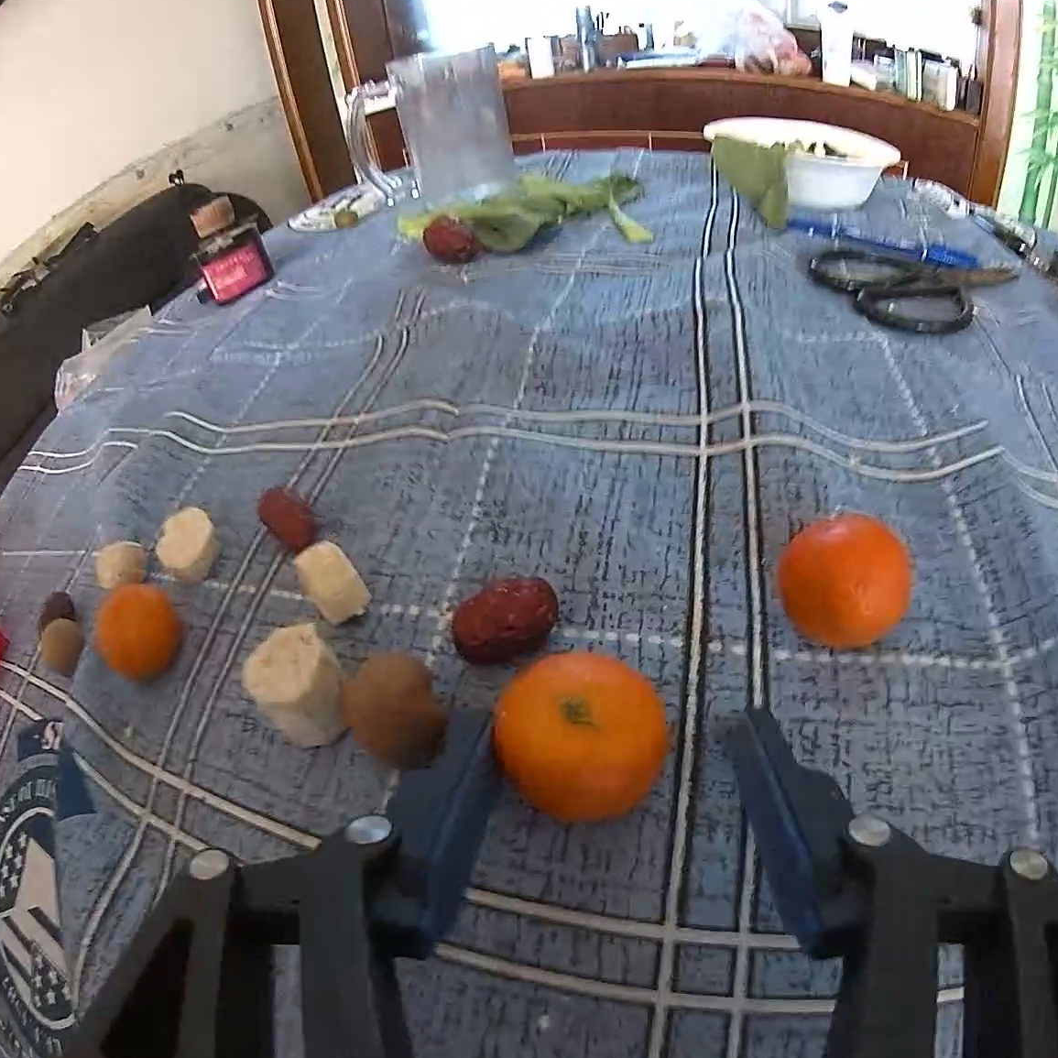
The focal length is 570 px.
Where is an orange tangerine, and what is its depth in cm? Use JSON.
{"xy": [579, 736], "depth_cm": 10.1}
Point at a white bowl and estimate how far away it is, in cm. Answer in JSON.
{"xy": [824, 163], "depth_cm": 28.2}
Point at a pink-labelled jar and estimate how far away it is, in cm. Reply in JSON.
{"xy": [234, 264], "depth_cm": 31.9}
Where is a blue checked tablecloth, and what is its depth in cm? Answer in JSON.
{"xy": [714, 456], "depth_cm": 17.8}
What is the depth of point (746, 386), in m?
0.187
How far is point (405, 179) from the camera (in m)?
0.453
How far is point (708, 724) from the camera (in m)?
0.129
